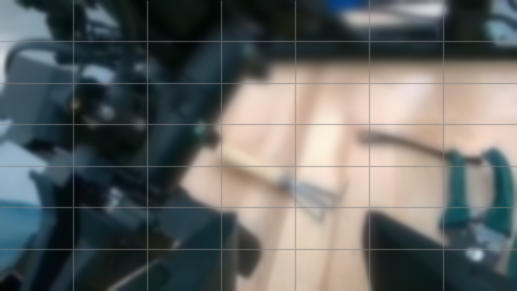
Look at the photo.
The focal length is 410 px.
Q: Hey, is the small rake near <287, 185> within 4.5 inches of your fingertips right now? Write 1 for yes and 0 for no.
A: 0
